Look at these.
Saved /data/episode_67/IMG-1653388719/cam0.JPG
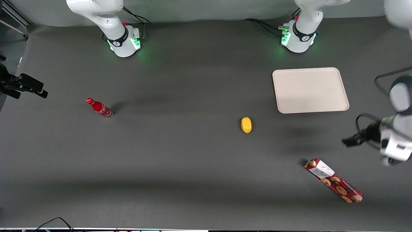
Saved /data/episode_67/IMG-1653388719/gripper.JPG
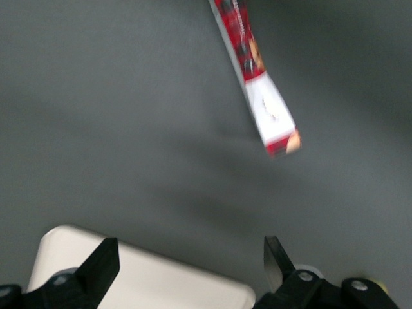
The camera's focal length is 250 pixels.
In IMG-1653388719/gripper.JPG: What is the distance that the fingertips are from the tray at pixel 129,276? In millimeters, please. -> 332mm.
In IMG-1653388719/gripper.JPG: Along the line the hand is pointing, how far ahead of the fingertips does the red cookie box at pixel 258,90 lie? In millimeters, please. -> 168mm.
